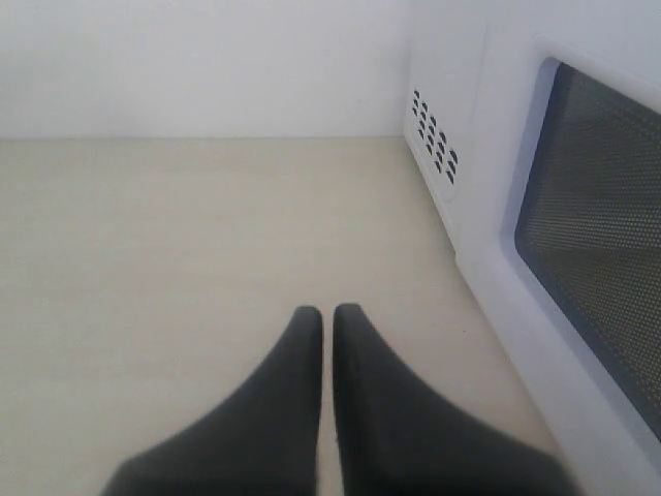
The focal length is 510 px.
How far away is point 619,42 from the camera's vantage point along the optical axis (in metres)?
0.216

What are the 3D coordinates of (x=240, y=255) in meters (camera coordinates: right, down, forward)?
(-0.076, 0.026, 0.435)

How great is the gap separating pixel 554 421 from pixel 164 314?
263mm

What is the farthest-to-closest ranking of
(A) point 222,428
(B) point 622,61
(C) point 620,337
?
1. (C) point 620,337
2. (B) point 622,61
3. (A) point 222,428

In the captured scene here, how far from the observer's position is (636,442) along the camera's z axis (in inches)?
8.40

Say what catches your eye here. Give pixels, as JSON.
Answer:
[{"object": "dark mesh window", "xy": [604, 238]}]

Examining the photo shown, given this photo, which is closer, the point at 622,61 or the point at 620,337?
the point at 622,61

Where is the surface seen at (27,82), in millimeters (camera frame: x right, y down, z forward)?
(-352, -167, 601)

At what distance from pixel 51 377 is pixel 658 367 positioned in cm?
33.5

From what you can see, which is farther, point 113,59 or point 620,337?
point 113,59

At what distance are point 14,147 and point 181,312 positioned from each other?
395mm

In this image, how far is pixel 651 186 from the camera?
0.725ft

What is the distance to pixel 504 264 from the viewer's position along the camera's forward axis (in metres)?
0.331

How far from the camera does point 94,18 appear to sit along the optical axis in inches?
22.19

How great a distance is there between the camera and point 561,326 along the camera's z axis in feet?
0.894

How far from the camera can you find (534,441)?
0.285m

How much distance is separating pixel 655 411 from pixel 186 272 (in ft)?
1.066

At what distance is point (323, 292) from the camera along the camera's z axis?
0.391 m
